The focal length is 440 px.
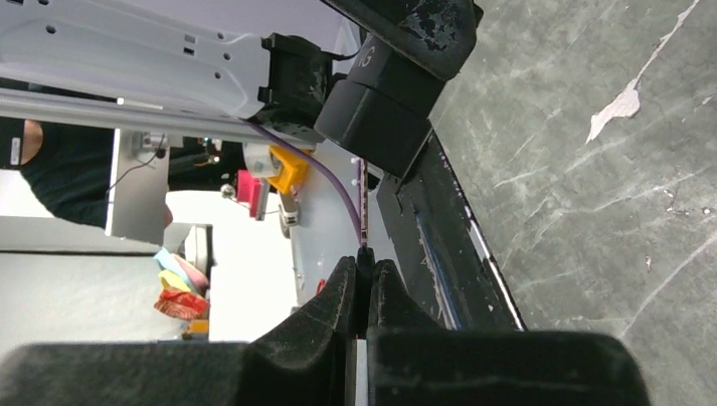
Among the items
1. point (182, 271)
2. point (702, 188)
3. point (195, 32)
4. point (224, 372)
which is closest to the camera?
point (224, 372)

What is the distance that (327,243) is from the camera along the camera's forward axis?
712 mm

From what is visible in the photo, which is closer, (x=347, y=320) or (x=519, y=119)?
(x=347, y=320)

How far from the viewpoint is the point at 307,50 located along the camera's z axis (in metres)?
0.424

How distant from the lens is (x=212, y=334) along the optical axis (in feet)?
8.857

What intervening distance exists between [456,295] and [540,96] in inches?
6.29

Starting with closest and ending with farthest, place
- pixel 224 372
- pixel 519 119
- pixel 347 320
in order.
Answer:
pixel 224 372 < pixel 347 320 < pixel 519 119

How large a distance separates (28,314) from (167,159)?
100.86 inches

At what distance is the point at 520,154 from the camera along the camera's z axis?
0.276 m

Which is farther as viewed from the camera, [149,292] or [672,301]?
[149,292]

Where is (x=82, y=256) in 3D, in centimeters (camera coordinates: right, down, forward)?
(-197.5, 38.9, 325.1)

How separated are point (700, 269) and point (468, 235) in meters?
0.170

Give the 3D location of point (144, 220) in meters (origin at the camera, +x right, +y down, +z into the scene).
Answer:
(-0.472, 0.040, 0.995)

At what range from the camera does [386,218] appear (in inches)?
18.47

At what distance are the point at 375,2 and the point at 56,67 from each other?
13.38 inches

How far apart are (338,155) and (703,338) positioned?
21.69 inches

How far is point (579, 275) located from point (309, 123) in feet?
0.962

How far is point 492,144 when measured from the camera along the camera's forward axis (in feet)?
1.006

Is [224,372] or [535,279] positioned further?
[535,279]

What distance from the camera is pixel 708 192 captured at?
0.163 m

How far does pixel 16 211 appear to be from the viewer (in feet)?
9.695

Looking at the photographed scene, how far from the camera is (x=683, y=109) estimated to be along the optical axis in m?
0.176

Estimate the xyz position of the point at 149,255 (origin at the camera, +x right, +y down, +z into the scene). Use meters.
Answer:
(-1.567, 0.399, 3.378)
